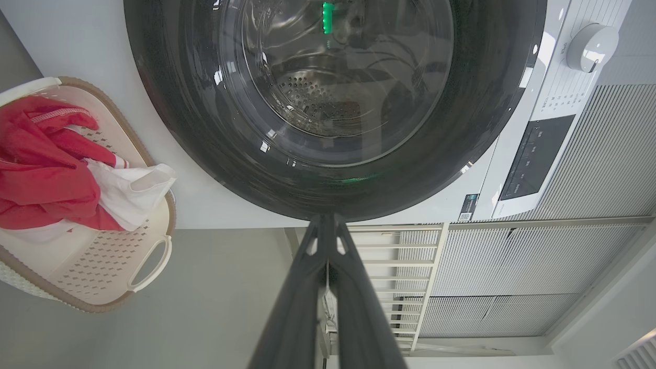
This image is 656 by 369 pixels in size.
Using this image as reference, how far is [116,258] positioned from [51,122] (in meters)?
0.239

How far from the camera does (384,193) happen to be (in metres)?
0.421

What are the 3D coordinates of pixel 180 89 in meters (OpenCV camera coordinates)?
(-0.202, -0.130, 0.346)

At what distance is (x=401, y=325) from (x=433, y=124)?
2602 millimetres

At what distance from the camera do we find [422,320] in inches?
97.95

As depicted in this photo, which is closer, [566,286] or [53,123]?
[53,123]

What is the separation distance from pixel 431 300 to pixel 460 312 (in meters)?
0.369

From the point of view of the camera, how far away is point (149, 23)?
301mm

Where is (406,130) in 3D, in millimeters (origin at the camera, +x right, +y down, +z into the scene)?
(121, -83, 393)

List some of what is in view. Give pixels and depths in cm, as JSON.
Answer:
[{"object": "door", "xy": [190, 126], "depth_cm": 37.4}, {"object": "dial", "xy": [592, 46], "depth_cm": 31.5}, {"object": "basket", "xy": [70, 269], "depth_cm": 39.9}]

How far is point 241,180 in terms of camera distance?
0.418 m

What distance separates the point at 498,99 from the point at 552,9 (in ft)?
0.398

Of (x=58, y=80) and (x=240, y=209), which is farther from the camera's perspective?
(x=240, y=209)

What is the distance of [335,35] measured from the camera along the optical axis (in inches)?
14.16

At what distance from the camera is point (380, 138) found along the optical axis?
413 millimetres

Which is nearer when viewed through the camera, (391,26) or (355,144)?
(391,26)

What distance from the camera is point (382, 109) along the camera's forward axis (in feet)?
1.293

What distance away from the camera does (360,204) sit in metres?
0.435
